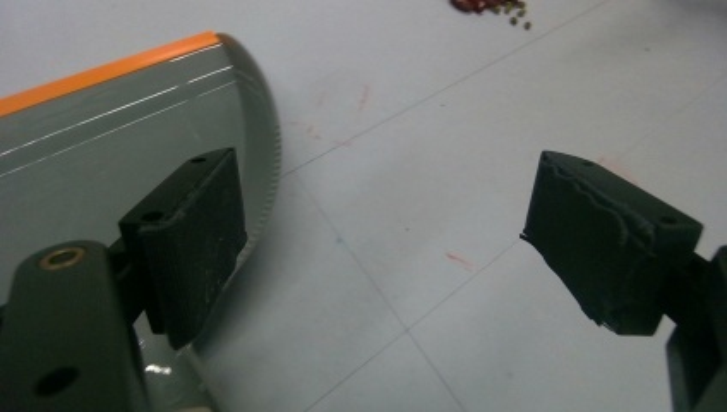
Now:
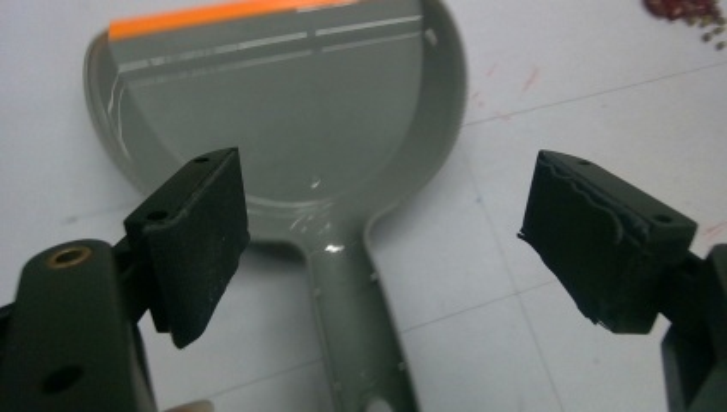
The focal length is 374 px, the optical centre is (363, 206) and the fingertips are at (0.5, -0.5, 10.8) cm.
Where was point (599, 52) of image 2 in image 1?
[423, 55]
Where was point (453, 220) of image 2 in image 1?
[316, 272]
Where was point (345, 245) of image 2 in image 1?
[170, 363]
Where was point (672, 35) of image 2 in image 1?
[485, 24]
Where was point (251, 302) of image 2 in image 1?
out of view
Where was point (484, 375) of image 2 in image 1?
out of view
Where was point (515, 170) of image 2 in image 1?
[371, 197]
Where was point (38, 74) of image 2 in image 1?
out of view
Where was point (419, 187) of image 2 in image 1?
[256, 252]
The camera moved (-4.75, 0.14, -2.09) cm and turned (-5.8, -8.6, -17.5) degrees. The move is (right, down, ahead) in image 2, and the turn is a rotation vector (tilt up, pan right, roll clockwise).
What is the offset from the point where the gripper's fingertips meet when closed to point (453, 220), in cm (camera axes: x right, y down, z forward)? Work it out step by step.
Same point in image 1: (316, 272)
Lens distortion: small
Without the rotation = (316, 272) rotated by (5.8, 8.6, 17.5) degrees = (360, 225)
Shift in x = 360 - 453 = -93 px
Pixels from centre = 360 - 363 = -3 px
Depth = (focal length * move right - pixels from centre * move ahead) / shift = (374 * (-4.75) - (-3) * (-2.09)) / (-93) = (-1776.5 - 6.27) / (-93) = -1782.77 / (-93) = 19.2 cm
Right of the camera = (x - centre x) * depth / focal length = (453 - 363) * 19.2 / 374 = 4.6 cm
Down from the camera = (y - centre y) * depth / focal length = (220 - 206) * 19.2 / 374 = 0.7 cm
From the fingertips = (right, down, depth) - fingertips = (4.6, 0.7, 19.2) - (0.5, -0.5, 10.8) = (4.1, 1.2, 8.4) cm
Between the fingers? no
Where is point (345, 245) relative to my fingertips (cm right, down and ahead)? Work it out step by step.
Same point in image 1: (170, 363)
Lens distortion: small
Without the rotation = (170, 363) rotated by (5.8, 8.6, 17.5) degrees = (212, 261)
Shift in x = 212 - 345 = -133 px
Pixels from centre = 212 - 363 = -151 px
Depth = (focal length * move right - pixels from centre * move ahead) / shift = (374 * (-4.75) - (-151) * (-2.09)) / (-133) = (-1776.5 - 315.59) / (-133) = -2092.09 / (-133) = 15.7 cm
Right of the camera = (x - centre x) * depth / focal length = (345 - 363) * 15.7 / 374 = -0.8 cm
Down from the camera = (y - centre y) * depth / focal length = (245 - 206) * 15.7 / 374 = 1.6 cm
From the fingertips = (right, down, depth) - fingertips = (-0.8, 1.6, 15.7) - (0.5, -0.5, 10.8) = (-1.3, 2.1, 4.9) cm
Between the fingers? no
